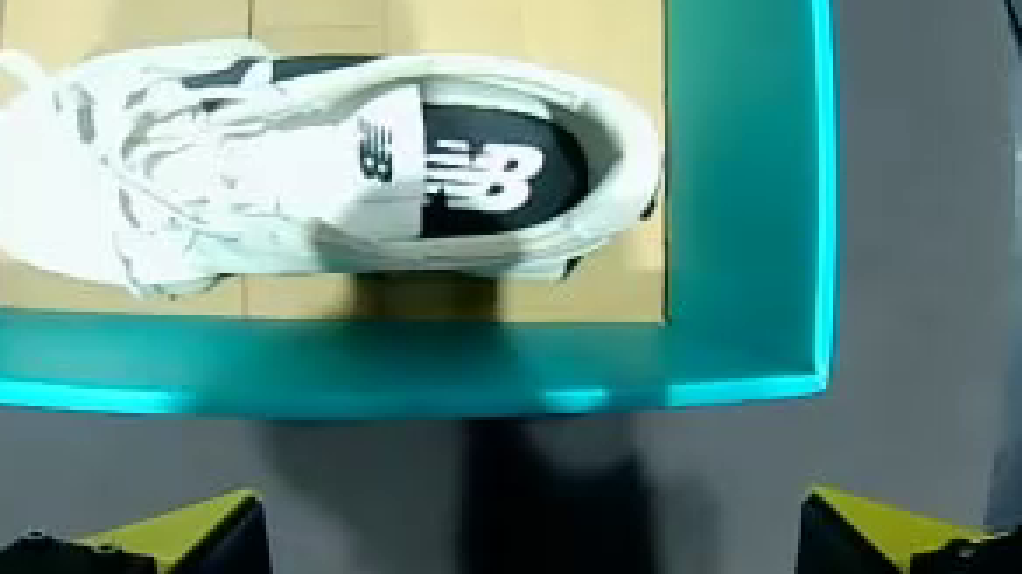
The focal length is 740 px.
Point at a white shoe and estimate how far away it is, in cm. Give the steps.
Position in the image: (316, 169)
Endpoints: (312, 67), (322, 273)
Span in the image = sqrt((322 - 312)^2 + (273 - 67)^2) = 206 px
True span: about 7.1 cm
Depth = focal length * true span / span in the image = 740 * 7.1 / 206 = 25.5 cm
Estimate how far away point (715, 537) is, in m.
0.397
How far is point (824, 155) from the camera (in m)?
0.244
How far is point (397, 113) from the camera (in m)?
0.250
